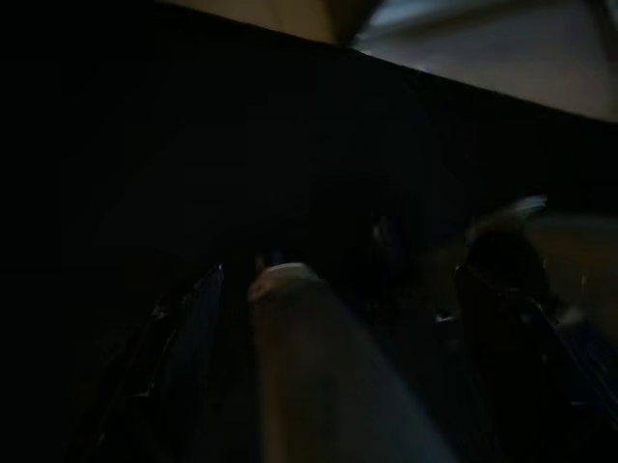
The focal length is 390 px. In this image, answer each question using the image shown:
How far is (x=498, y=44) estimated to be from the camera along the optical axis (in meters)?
0.794

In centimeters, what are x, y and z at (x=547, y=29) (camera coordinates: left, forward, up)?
(-50.1, 81.4, 43.0)

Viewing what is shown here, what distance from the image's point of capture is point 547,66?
81.5cm

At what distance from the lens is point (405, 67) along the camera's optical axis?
0.730m

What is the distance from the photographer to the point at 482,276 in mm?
100

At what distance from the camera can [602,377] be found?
6.7cm

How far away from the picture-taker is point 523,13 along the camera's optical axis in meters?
0.805

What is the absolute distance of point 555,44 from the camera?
2.685ft

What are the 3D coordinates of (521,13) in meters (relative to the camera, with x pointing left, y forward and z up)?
(-0.442, 0.804, 0.457)

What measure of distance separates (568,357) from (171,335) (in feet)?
0.247

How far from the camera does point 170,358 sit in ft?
0.240

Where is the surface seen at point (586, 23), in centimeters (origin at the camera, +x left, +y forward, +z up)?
(-59.3, 82.6, 44.8)

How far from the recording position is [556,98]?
819 millimetres
